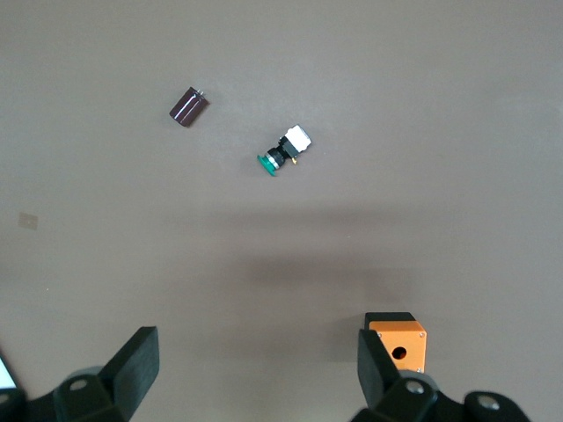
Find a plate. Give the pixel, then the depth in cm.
not found
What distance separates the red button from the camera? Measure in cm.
no red button visible
If I'm looking through this camera, how far away is the point at x=91, y=237? Measure in cm.
54.1
